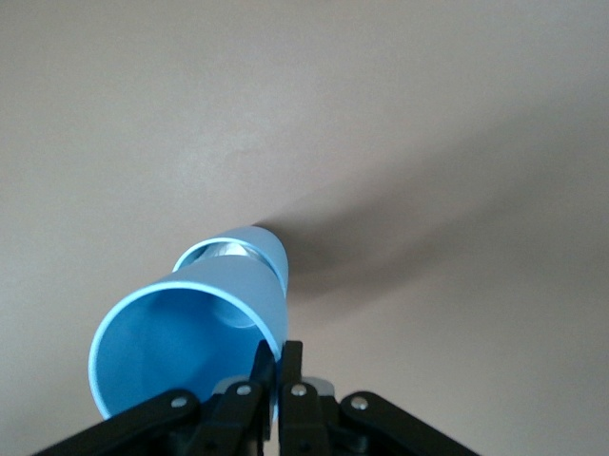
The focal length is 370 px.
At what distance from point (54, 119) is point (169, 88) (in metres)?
0.11

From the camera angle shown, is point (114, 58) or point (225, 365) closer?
point (225, 365)

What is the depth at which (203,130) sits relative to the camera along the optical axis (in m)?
0.33

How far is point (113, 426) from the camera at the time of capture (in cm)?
9.8

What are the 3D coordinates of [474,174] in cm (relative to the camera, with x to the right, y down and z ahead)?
(14.6, -4.8, 32.0)

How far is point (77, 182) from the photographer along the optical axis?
34.0 centimetres

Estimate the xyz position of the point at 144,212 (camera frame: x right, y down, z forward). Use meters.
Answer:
(-0.151, -0.016, 0.341)

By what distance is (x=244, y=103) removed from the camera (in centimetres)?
31.9

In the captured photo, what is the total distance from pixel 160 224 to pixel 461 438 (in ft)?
1.20

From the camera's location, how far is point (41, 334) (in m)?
0.37

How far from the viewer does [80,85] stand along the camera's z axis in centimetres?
32.3

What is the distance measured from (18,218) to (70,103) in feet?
0.40

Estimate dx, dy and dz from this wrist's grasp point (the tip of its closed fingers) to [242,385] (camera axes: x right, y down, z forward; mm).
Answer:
(-10, -9, -45)

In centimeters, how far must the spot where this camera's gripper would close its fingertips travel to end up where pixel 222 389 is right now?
4.2

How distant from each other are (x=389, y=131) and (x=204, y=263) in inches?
8.22

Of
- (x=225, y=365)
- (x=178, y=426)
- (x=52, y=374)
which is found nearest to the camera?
(x=178, y=426)

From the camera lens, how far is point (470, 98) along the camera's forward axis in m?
0.31

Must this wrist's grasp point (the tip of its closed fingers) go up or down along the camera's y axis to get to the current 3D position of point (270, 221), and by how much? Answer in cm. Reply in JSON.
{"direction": "up", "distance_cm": 6.7}

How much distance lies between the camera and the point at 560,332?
0.34 m

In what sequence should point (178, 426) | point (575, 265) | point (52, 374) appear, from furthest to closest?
point (52, 374) → point (575, 265) → point (178, 426)

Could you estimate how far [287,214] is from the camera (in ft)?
1.10

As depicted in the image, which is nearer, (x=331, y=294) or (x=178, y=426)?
(x=178, y=426)

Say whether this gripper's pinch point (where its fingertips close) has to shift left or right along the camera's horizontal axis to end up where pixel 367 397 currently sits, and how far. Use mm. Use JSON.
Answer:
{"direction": "right", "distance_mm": 29}

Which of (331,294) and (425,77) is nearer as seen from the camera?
(425,77)

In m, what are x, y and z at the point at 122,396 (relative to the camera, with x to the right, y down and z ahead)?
(-0.076, 0.069, 0.151)

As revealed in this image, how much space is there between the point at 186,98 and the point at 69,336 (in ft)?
0.87

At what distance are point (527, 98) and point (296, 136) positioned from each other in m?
0.20
